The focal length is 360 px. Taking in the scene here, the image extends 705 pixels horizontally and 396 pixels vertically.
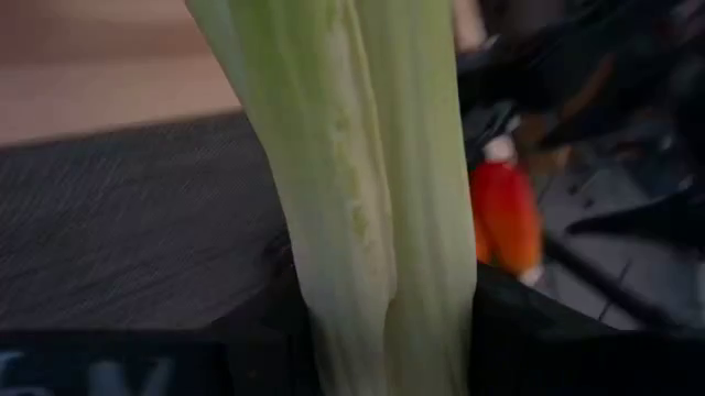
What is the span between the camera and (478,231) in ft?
1.207

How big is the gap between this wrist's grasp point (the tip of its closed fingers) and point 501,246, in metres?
0.296

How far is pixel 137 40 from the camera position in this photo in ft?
0.858

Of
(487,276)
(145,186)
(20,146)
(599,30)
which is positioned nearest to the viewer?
(487,276)

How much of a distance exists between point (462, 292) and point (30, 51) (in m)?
0.294

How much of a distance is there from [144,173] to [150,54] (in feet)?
0.299

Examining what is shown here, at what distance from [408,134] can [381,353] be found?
0.141 feet

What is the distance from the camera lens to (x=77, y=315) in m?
0.227

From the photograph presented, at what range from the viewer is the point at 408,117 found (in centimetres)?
6.5

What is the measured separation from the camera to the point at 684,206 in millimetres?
218

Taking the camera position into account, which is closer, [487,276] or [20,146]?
[487,276]

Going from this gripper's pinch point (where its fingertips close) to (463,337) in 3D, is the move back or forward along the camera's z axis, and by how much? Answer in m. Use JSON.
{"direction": "back", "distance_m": 0.035}

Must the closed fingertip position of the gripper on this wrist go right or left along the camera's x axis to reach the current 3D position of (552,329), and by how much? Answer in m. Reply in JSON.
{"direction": "right", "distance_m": 0.023}

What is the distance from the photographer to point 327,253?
6.7 centimetres

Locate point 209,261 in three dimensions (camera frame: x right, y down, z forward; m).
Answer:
(-0.115, 0.047, 0.282)

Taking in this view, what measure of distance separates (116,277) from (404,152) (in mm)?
254

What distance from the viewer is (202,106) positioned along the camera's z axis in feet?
0.946

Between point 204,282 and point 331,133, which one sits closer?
point 331,133

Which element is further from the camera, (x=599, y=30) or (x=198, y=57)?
(x=599, y=30)

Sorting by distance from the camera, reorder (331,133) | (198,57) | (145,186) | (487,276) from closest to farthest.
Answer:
1. (331,133)
2. (487,276)
3. (145,186)
4. (198,57)

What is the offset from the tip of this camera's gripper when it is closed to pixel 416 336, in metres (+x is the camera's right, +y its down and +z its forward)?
(0.002, 0.008, -0.039)

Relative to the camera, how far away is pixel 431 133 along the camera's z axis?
0.067 metres

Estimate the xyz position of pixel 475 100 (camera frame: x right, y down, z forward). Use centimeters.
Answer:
(15.6, -13.1, 46.0)

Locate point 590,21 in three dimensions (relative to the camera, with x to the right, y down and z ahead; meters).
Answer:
(0.240, -0.184, 0.359)

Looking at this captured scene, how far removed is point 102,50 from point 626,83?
378 mm

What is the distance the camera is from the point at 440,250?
70 millimetres

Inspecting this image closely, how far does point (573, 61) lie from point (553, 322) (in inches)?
15.79
